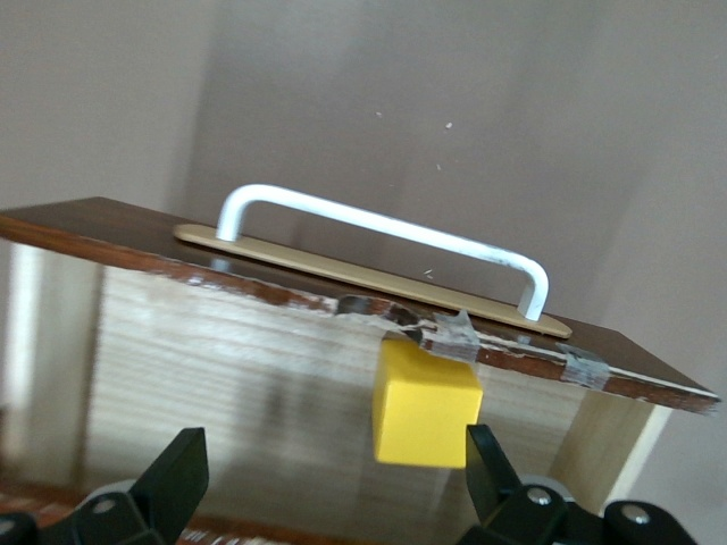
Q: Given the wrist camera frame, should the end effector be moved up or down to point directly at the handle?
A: Up.
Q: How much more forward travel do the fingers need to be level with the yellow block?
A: 4.6 cm.
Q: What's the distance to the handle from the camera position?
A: 21.6 cm.
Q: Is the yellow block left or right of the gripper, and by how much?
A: Right: 4.1 cm.
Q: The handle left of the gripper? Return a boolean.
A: False
